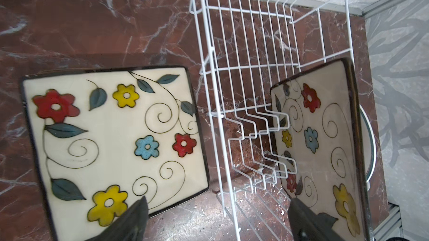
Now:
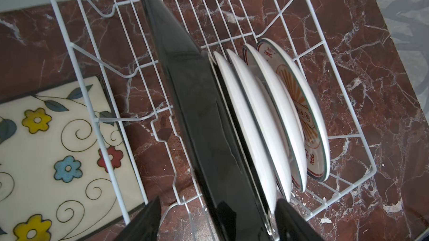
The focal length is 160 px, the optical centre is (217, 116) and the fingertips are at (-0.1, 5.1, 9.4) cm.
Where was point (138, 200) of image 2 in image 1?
[202, 185]
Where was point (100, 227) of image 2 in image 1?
[170, 205]
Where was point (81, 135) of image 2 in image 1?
[162, 118]
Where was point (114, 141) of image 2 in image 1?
[190, 130]
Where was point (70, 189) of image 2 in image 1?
[147, 166]
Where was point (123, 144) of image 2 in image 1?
[198, 135]
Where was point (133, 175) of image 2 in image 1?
[201, 162]
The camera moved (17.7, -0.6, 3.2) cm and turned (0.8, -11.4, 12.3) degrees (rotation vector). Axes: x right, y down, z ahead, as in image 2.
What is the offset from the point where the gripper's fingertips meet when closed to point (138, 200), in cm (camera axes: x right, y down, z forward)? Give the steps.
In image 1: (202, 185)
Lens distortion: small
Corrected for the turn = (202, 185) rotated by (-0.8, 11.4, -12.3) degrees = (249, 187)
Shift in x = 249 − 138 = 111 px
Pixels from centre = 249 − 217 = 32 px
Depth = (focal length × move right − pixels from centre × move ahead) / shift = (160 × 17.7 − 32 × 3.2) / 111 = (2832 − 102.4) / 111 = 2729.6 / 111 = 24.6 cm
Right of the camera ≈ -12.2 cm
Down from the camera ≈ 12.0 cm
From the fingertips = (right, down, depth) − fingertips = (-12.2, 12.0, 24.6) − (-0.1, 5.1, 9.4) = (-12.1, 6.9, 15.2) cm
Between the fingers? no
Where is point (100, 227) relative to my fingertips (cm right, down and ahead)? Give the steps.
In image 1: (170, 205)
Lens distortion: small
Corrected for the turn = (170, 205) rotated by (-0.8, 11.4, -12.3) degrees = (222, 210)
Shift in x = 222 − 100 = 122 px
Pixels from centre = 222 − 217 = 5 px
Depth = (focal length × move right − pixels from centre × move ahead) / shift = (160 × 17.7 − 5 × 3.2) / 122 = (2832 − 16) / 122 = 2816 / 122 = 23.1 cm
Right of the camera ≈ -16.9 cm
Down from the camera ≈ 15.0 cm
From the fingertips = (right, down, depth) − fingertips = (-16.9, 15.0, 23.1) − (-0.1, 5.1, 9.4) = (-16.8, 9.9, 13.7) cm
Between the fingers? no
